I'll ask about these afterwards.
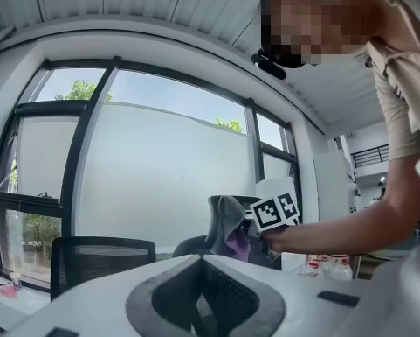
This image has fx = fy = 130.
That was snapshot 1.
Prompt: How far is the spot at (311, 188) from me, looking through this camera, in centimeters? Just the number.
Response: 168.9

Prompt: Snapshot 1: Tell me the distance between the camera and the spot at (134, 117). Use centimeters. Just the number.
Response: 105.5

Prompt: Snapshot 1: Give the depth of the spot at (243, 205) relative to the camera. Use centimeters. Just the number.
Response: 52.2

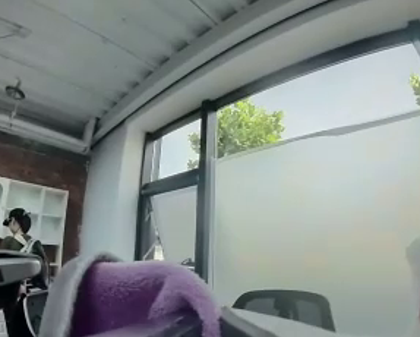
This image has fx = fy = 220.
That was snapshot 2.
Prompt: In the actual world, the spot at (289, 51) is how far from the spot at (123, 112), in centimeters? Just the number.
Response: 178.7

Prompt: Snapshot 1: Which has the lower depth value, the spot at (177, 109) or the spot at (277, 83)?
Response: spot at (177, 109)

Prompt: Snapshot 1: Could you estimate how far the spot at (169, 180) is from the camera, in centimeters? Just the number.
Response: 106.1

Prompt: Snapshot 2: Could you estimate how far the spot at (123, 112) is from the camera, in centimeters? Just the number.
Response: 239.6

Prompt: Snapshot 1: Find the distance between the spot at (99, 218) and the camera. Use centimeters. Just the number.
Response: 73.1

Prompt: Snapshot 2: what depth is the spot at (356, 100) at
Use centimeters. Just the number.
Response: 125.2

